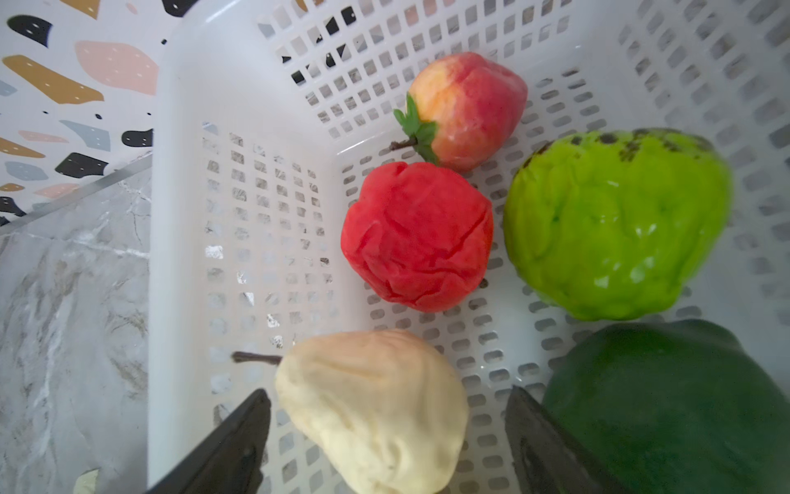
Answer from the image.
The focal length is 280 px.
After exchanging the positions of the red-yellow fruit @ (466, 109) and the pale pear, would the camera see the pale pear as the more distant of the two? Yes.
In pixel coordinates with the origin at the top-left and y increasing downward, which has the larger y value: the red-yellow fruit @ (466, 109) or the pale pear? The pale pear.
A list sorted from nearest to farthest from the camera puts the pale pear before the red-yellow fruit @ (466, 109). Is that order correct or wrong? Correct.
